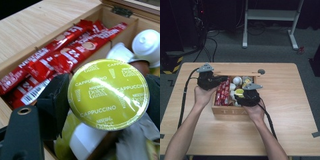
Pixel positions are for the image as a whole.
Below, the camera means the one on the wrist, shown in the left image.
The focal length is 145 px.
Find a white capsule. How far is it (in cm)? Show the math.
Location: (151, 43)
Endpoints: (148, 61), (156, 31)
Apparent span = √((156 − 148)² + (61 − 31)²) = 31 px
Real span ≈ 3.9 cm
Distance = focal length × real span ÷ apparent span = 145 × 3.9 ÷ 31 = 18.2 cm
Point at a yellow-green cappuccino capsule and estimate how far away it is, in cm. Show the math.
Location: (108, 92)
Endpoints: (67, 94), (149, 94)
Apparent span = 149 − 67 = 82 px
Real span ≈ 4.7 cm
Distance = focal length × real span ÷ apparent span = 145 × 4.7 ÷ 82 = 8.3 cm
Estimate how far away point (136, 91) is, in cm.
8.2
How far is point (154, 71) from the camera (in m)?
0.189
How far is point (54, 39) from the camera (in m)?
0.193
